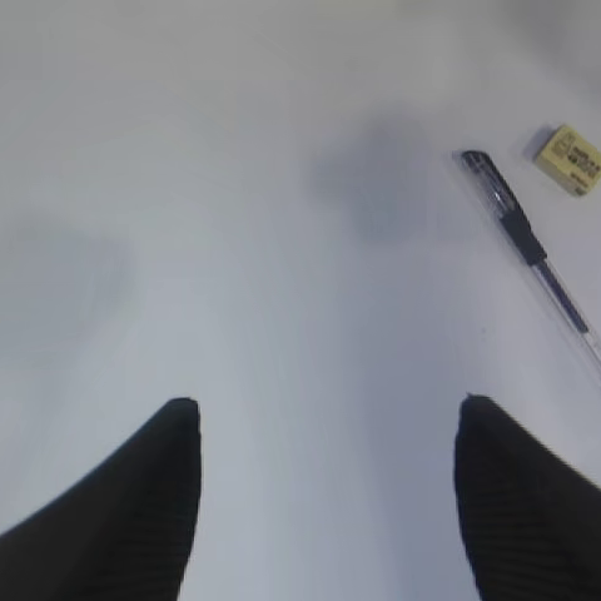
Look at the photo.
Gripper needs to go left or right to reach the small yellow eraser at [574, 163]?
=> right
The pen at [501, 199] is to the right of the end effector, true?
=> Yes.
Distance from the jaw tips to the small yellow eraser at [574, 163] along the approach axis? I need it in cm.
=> 21.9
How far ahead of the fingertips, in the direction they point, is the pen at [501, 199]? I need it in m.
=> 0.212
